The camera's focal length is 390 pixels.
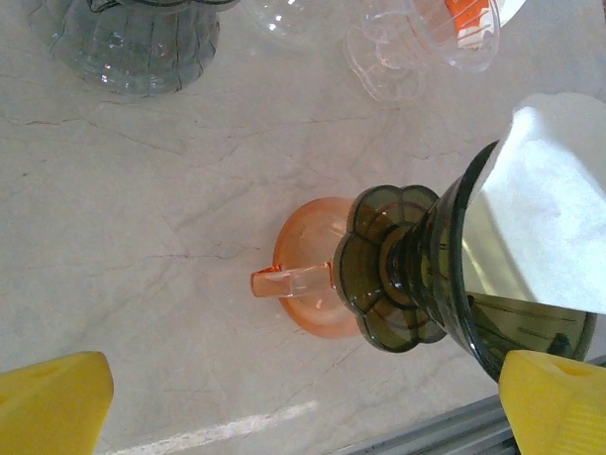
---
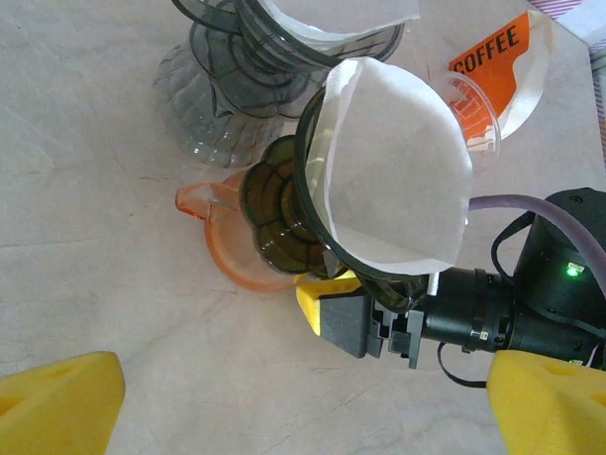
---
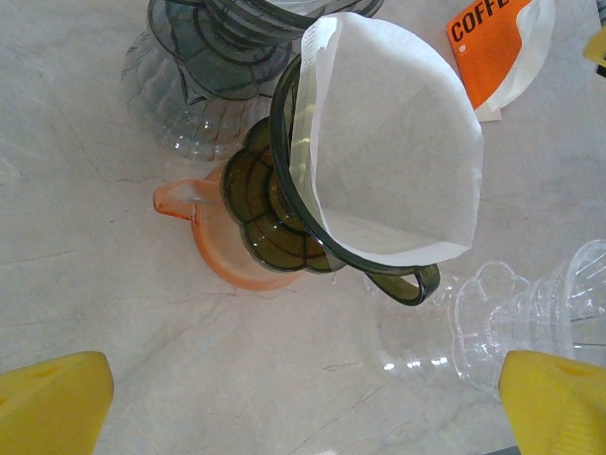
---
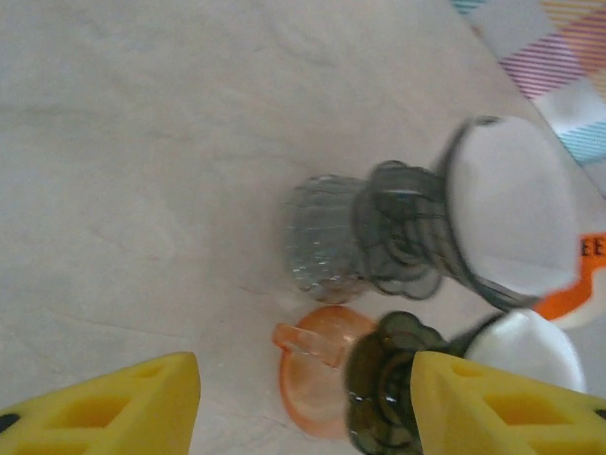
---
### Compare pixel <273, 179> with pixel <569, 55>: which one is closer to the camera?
Pixel <273, 179>.

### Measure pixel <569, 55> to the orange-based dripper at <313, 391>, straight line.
55.4cm.

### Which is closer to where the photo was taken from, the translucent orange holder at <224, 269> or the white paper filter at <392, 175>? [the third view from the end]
The white paper filter.

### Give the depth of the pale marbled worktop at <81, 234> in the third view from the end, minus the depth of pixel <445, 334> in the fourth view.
-15.6cm.

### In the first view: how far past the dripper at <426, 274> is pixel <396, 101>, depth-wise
20.1cm.

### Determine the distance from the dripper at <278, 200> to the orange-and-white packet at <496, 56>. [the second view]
37.7cm.

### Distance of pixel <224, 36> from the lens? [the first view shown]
28.0cm.

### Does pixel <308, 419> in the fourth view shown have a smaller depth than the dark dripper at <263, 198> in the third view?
No.

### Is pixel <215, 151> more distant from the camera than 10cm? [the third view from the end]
Yes.

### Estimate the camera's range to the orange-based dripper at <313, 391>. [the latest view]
32.1cm.

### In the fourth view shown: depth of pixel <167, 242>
27.3cm.

